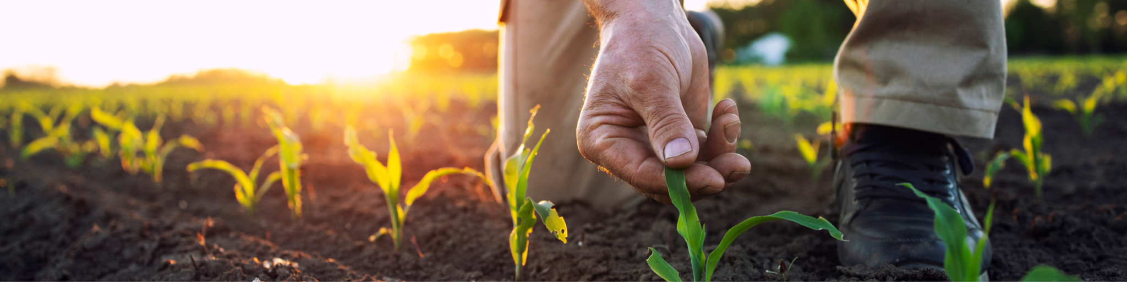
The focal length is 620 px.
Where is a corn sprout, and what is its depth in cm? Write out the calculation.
Pixel: (288, 159)
Endpoints: (276, 110), (300, 217)
Span in the image = sqrt((300 - 276)^2 + (217 - 110)^2) = 110 px
Real span: about 13.0 cm
Distance = focal length * real span / span in the image = 620 * 13.0 / 110 = 73.3 cm
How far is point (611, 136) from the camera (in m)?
0.464
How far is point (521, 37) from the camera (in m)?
0.817
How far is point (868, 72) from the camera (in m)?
0.675
